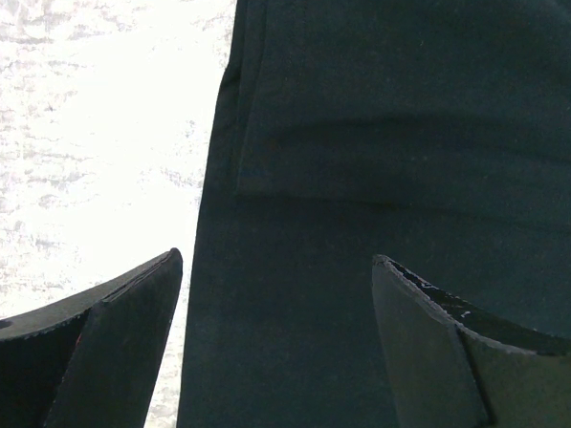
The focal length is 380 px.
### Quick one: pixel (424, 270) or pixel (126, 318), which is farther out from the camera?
pixel (424, 270)

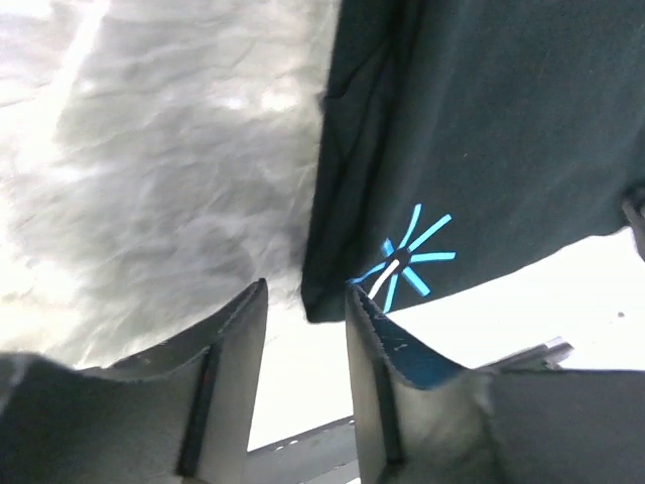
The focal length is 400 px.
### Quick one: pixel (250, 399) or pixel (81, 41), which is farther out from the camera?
pixel (250, 399)

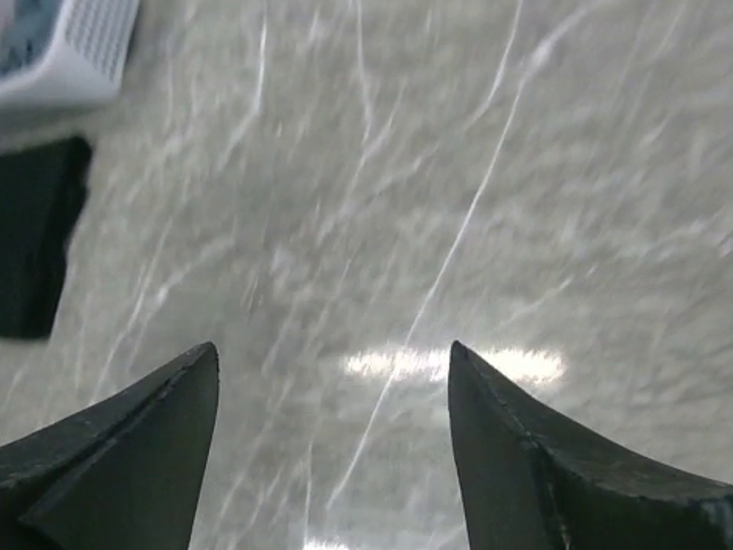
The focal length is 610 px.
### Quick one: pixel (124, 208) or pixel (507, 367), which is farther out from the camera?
pixel (124, 208)

